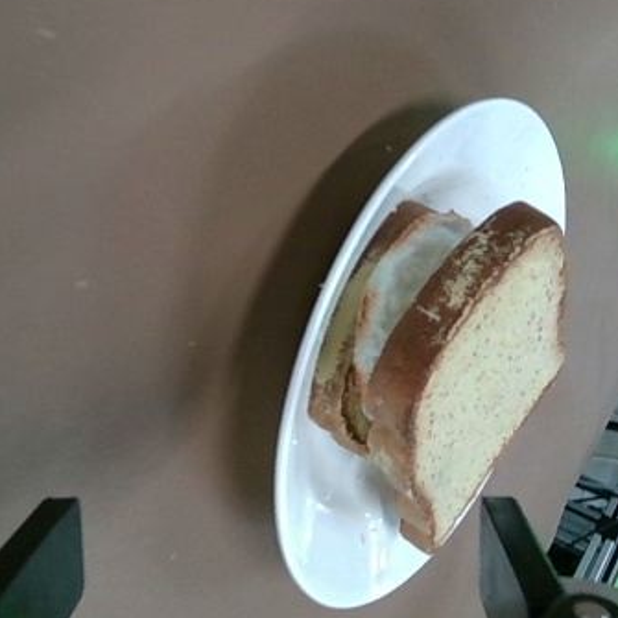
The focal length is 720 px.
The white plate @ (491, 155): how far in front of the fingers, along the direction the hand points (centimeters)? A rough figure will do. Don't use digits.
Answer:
Fifteen centimetres.
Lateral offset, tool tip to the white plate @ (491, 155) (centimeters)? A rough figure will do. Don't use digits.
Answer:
Right eight centimetres.
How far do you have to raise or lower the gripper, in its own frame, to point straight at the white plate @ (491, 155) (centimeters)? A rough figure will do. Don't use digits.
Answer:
Up nine centimetres.
